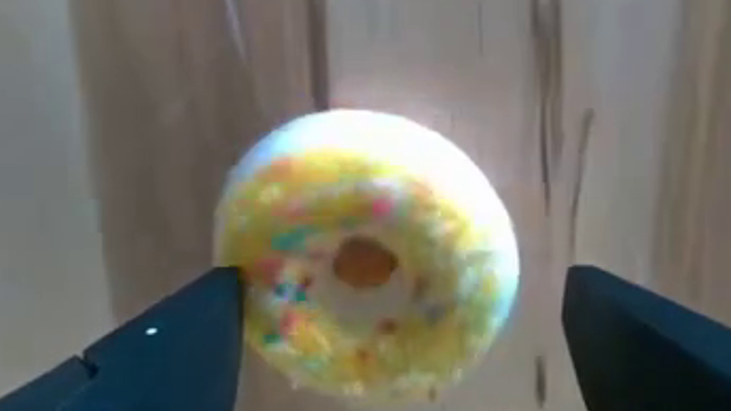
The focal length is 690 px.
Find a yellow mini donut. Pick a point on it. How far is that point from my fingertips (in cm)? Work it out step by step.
Where the fingertips would meet: pixel (414, 296), depth ≈ 10.9 cm
Yellow mini donut: pixel (367, 280), depth ≈ 11.3 cm
Forward = object depth - fingertip depth = 11.3 - 10.9 = 0.4 cm
Right of the fingertips ≈ -0.7 cm
Down from the fingertips ≈ -0.2 cm
Total distance = √(forward² + right² + down²) = √(0.4² + (-0.7)² + (-0.2)²) = 0.8 cm
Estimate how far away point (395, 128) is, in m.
0.112
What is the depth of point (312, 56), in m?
0.121
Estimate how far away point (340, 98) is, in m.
0.122
